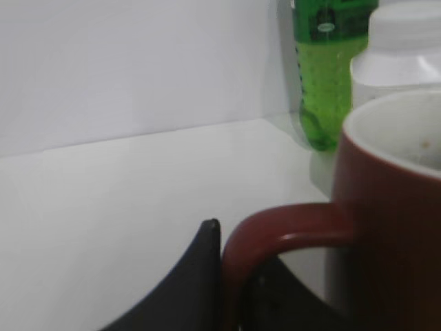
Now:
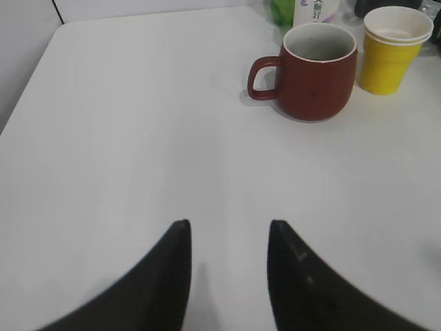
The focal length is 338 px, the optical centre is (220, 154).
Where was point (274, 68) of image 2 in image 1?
[319, 252]
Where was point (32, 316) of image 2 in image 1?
out of view
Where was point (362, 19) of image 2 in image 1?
out of view
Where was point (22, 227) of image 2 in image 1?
out of view
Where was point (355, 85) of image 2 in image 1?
out of view
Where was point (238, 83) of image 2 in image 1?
hidden
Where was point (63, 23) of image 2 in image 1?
out of view
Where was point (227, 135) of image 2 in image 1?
out of view
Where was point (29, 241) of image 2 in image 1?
out of view
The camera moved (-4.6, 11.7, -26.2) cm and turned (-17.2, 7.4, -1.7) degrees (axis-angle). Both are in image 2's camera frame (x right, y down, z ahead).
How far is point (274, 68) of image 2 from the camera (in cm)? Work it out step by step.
In image 1: (319, 252)
Lens distortion: small
With the camera's turn undone = (319, 252) rotated by (17.2, -7.4, 1.7) degrees = (269, 149)
Parallax in y = 149 - 68 = 81 px
Pixels from centre = 149 - 154 = -5 px
Depth = (focal length * move down - pixels from centre * move ahead) / parallax = (338 * 11.7 - (-5) * (-26.2)) / 81 = (3954.6 - 131) / 81 = 3823.6 / 81 = 47.2 cm
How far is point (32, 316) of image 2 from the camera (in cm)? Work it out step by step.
In image 1: out of view, so can't triangulate
Depth by eye ≈ 27.4 cm
